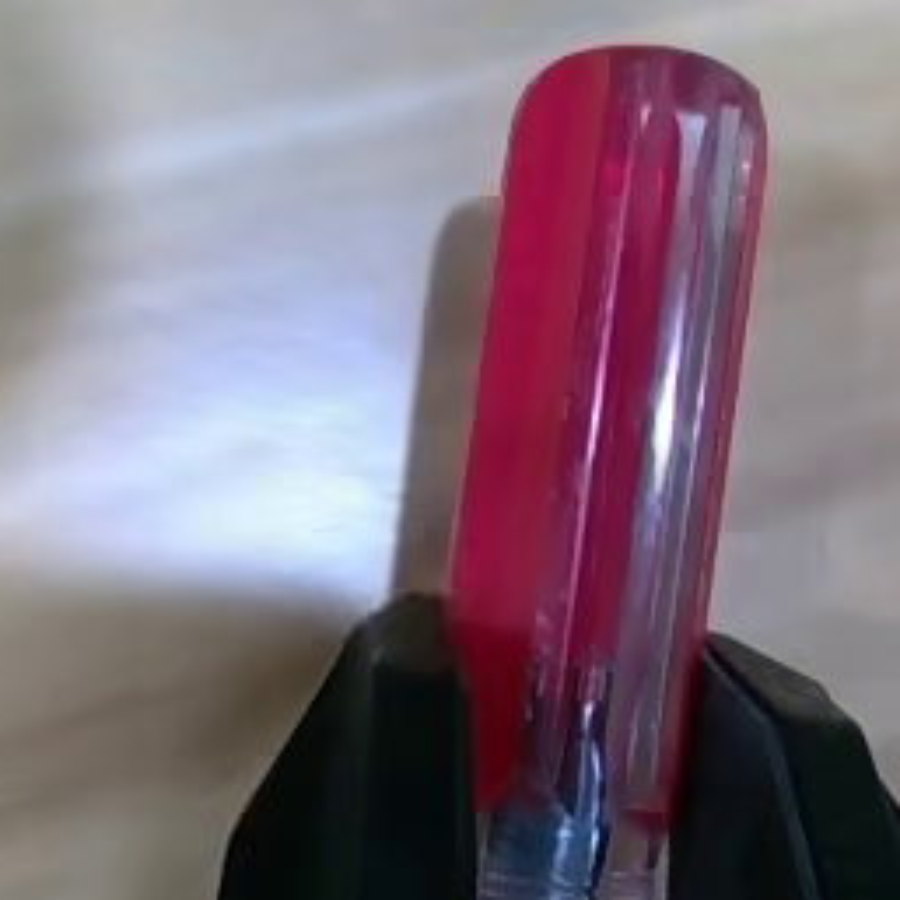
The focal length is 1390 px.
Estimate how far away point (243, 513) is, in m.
0.143
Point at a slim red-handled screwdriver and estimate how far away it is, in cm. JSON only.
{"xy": [604, 348], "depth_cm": 11.8}
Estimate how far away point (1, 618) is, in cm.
13.9
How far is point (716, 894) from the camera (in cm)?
11.0
